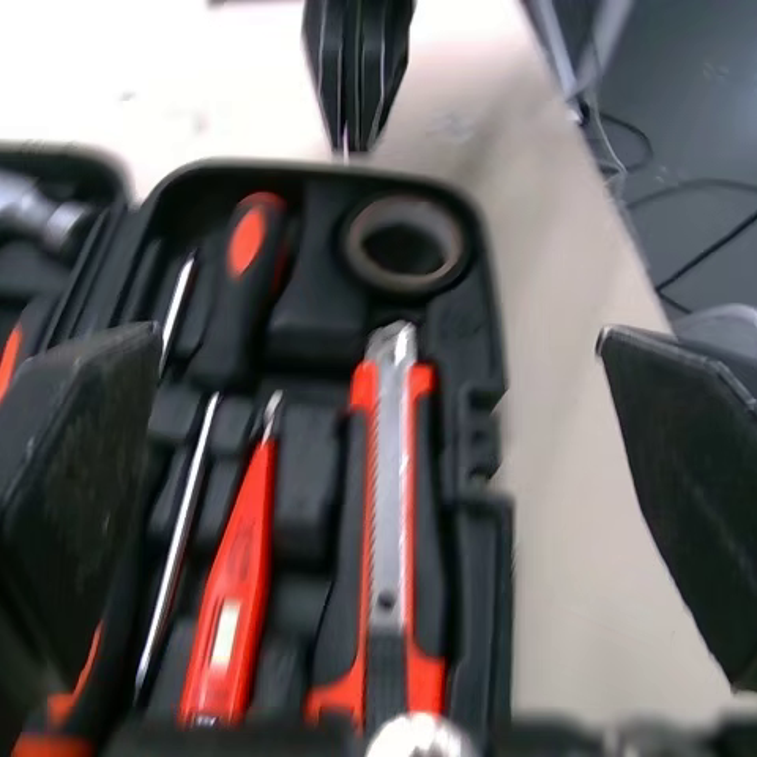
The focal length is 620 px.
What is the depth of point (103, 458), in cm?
7.5
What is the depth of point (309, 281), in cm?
23.4
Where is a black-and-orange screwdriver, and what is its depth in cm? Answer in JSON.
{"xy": [232, 607], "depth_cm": 17.1}
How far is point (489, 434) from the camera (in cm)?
19.6
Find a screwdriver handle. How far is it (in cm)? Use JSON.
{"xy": [253, 256], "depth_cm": 23.3}
